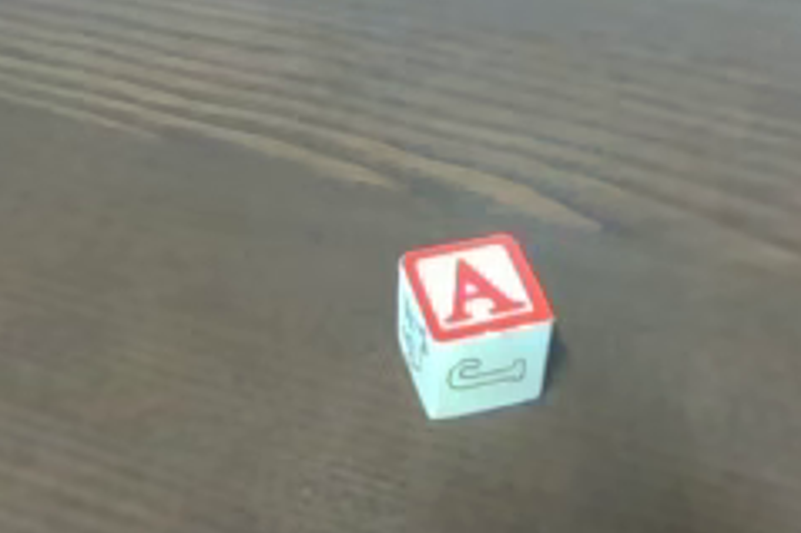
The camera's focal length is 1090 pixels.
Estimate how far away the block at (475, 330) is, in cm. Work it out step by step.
True size ≈ 4.1 cm
Edge pixels: (458, 241), (491, 405)
Size in pixels = sqrt((491 - 458)^2 + (405 - 241)^2) = 167 px
Depth = focal length * true size / size in pixels = 1090 * 4.1 / 167 = 26.8 cm
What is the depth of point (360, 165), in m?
0.329
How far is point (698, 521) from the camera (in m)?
0.251
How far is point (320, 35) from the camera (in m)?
0.375
